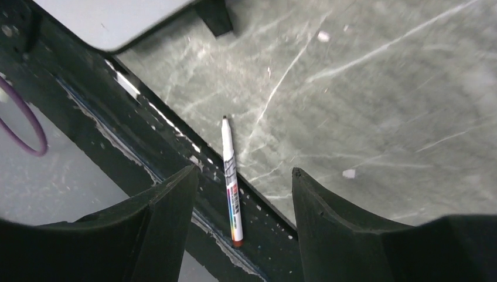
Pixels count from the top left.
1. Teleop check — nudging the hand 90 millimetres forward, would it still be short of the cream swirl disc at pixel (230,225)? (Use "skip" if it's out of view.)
skip
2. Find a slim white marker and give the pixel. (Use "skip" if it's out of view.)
(230,177)
